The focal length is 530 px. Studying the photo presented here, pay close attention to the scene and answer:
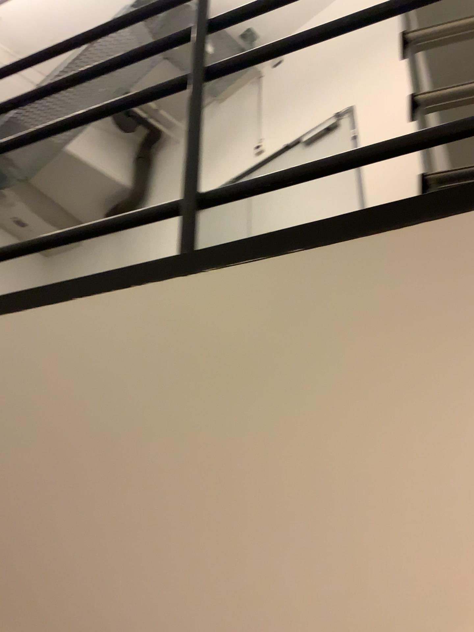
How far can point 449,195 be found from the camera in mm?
883

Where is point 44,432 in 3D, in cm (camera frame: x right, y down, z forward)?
(-32, 20, 88)

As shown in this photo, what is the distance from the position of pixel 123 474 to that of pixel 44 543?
0.15 metres

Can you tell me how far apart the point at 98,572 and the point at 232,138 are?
14.2 ft

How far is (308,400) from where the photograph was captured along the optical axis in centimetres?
73

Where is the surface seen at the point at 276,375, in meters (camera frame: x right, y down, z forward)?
(0.06, 0.09, 0.76)

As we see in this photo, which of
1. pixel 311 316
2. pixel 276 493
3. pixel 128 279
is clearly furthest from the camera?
pixel 128 279

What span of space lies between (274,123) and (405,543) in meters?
4.07

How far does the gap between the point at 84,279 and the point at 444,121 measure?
87 cm

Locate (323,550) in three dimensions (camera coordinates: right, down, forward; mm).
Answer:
(105, 289, 632)

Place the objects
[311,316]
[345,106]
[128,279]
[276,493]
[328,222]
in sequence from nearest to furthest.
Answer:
[276,493] < [311,316] < [328,222] < [128,279] < [345,106]

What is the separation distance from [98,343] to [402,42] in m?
1.06

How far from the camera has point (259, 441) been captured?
2.38 ft

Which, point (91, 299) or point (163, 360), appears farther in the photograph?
point (91, 299)

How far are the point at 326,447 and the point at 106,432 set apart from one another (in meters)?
0.35

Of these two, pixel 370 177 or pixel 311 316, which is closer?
pixel 311 316

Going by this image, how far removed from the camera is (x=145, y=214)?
110 cm

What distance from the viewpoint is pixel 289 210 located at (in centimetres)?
367

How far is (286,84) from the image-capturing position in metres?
4.30

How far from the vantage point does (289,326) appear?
2.60 ft

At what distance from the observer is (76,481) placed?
81 cm

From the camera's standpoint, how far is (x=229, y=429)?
0.75 m

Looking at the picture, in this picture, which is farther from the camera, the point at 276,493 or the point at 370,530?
the point at 276,493
